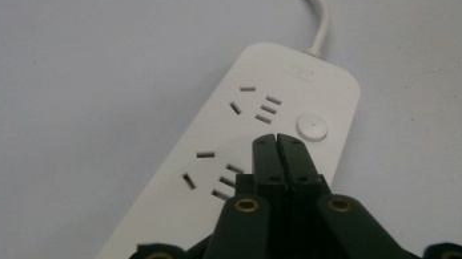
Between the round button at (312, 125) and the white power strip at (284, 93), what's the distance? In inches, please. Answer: 0.9 inches
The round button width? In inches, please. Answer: 0.5 inches
